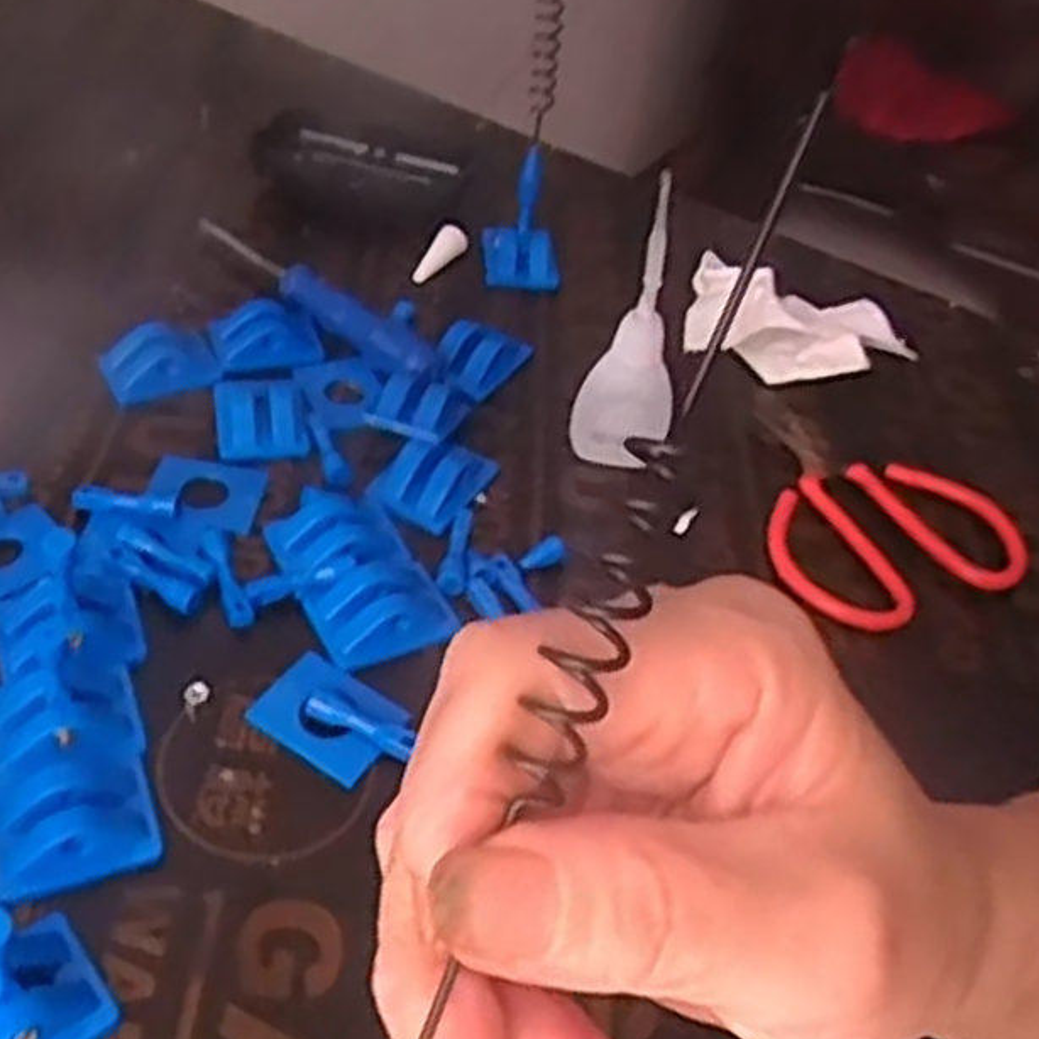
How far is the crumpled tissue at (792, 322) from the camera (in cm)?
53.9
